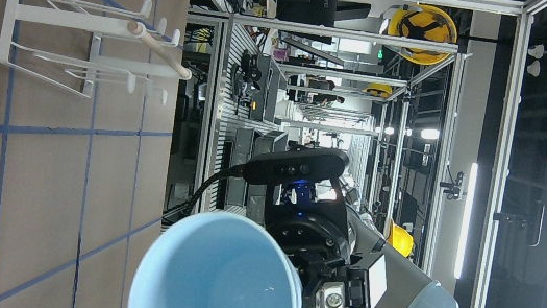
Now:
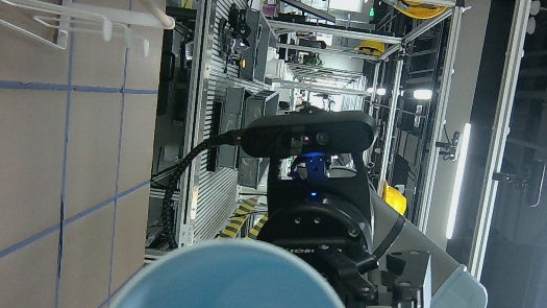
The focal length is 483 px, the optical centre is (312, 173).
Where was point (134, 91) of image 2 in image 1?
[151, 133]
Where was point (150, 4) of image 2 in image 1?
[169, 58]
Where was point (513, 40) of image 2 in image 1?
[510, 86]
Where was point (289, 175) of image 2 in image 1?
moved
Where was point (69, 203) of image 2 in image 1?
[86, 239]
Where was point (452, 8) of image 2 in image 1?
[454, 55]
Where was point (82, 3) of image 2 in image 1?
[107, 56]
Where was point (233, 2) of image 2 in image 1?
[246, 48]
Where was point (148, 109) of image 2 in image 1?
[163, 150]
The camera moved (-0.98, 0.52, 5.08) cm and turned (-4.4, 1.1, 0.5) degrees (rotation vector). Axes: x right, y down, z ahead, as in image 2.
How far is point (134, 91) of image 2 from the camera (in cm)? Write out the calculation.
Match in image 1: (151, 133)
Lens distortion: small
Without the rotation = (151, 133) rotated by (4.4, -1.1, -0.5) degrees = (139, 96)
Disparity in x = 139 - 134 = 5 px, too small to triangulate
Depth ≈ 111.5 cm
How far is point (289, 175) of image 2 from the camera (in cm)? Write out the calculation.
Match in image 1: it moved, so can't triangulate
Depth ≈ 32.5 cm
